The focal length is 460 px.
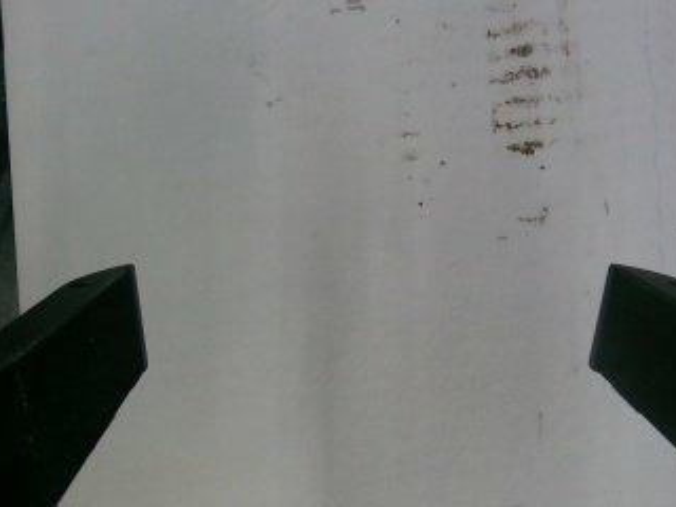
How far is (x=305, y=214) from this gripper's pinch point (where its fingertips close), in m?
0.103

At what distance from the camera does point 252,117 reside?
0.685 feet

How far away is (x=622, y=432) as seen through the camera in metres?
0.218

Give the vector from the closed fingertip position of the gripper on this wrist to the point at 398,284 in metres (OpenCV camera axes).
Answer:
(0.022, 0.008, 0.100)

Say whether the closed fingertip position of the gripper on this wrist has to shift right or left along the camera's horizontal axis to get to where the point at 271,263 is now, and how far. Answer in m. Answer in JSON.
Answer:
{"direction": "left", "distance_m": 0.036}

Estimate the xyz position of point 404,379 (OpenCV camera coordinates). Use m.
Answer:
(0.031, 0.058, 0.213)

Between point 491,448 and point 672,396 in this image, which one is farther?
point 491,448

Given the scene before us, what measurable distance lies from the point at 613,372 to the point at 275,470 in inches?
6.40

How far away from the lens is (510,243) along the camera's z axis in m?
0.215

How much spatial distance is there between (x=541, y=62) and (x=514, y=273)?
0.099m

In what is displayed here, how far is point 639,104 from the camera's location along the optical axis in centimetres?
21.8

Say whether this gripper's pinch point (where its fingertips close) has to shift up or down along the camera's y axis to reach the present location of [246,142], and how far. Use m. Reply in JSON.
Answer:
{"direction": "up", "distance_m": 0.057}

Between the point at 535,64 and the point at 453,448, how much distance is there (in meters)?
0.183

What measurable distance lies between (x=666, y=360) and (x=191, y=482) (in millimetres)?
198

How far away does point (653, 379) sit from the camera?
0.084 metres

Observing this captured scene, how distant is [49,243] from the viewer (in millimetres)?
205

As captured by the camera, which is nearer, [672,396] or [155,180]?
[672,396]

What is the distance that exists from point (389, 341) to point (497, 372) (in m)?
0.053

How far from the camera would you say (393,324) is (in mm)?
213

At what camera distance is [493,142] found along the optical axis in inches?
8.43

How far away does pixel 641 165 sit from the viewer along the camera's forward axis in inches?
8.57

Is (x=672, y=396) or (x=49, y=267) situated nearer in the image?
(x=672, y=396)

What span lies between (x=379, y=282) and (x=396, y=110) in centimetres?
7.9

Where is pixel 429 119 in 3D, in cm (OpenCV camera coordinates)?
(4.2, -6.2, 21.3)

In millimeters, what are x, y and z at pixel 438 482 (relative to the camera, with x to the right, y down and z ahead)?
(47, 107, 214)
